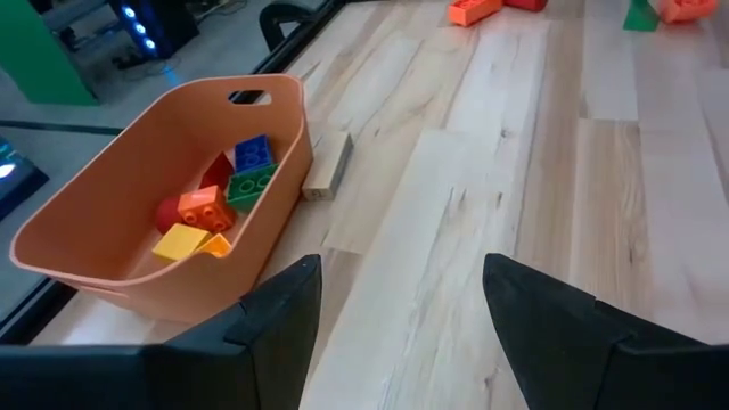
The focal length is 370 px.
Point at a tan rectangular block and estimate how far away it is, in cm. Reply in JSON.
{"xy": [327, 167], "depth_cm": 32.0}
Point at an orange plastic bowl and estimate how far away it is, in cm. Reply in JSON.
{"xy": [68, 246], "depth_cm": 25.9}
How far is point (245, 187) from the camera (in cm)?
30.5
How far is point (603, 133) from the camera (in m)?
0.297
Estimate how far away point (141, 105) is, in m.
2.463
